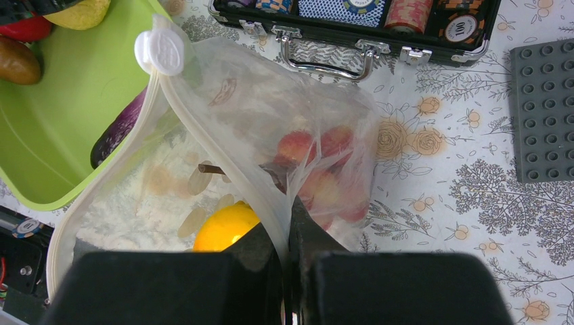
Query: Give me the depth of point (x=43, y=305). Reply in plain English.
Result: That's 0.408 meters.
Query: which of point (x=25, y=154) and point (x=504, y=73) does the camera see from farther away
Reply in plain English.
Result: It would be point (x=25, y=154).
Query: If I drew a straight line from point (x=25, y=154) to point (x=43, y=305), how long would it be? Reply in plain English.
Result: The distance is about 0.214 meters.
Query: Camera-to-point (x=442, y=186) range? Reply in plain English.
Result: It's roughly 0.300 meters from the lens.
